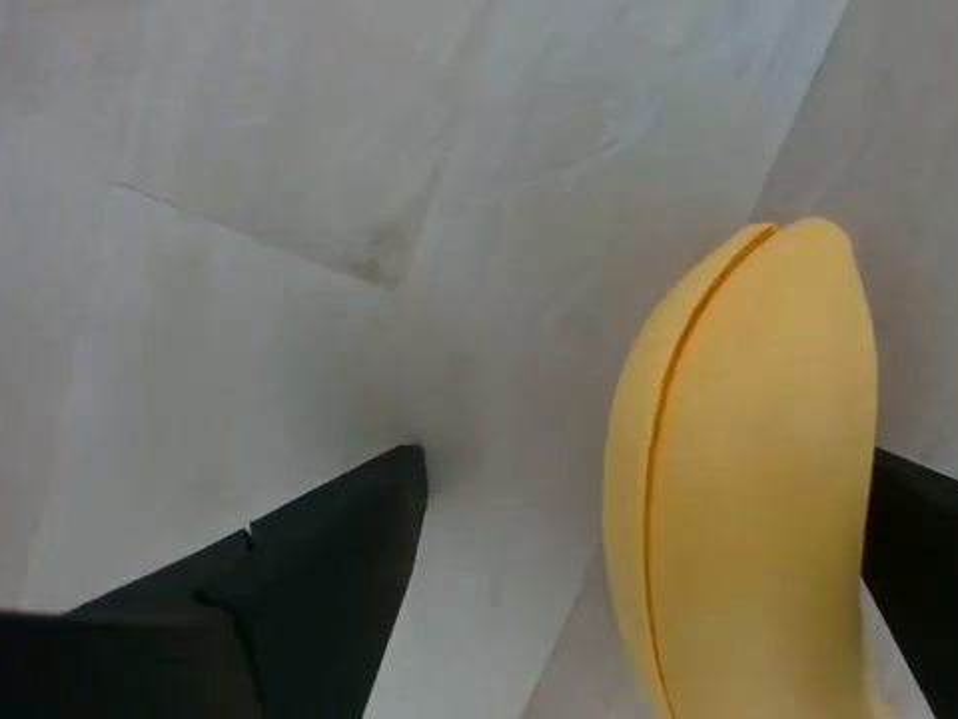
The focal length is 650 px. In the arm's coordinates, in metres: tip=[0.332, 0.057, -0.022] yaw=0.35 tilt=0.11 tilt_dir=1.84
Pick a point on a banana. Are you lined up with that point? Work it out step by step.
Banana: pixel (743, 480)
Going straight down, the gripper lands at: (635, 478)
Offset right in the image: about 0.010 m
Offset up in the image: about 0.012 m
Image right, in the arm's axes = (cos(yaw), sin(yaw)) = (cos(0.35), sin(0.35)) = (0.939, 0.343)
Image up, in the arm's axes = (-sin(yaw), cos(yaw)) = (-0.343, 0.939)
Move = offset right * image right + offset up * image up = 0.010 * (0.939, 0.343) + 0.012 * (-0.343, 0.939) = (0.005, 0.015) m
Target = tip + move = (0.332, 0.057) + (0.005, 0.015) = (0.337, 0.072) m
Distance to move = sqrt(0.005^2 + 0.015^2) = 0.016 m
Lined up (within 0.02 m)? 0.016 < 0.02, so yes
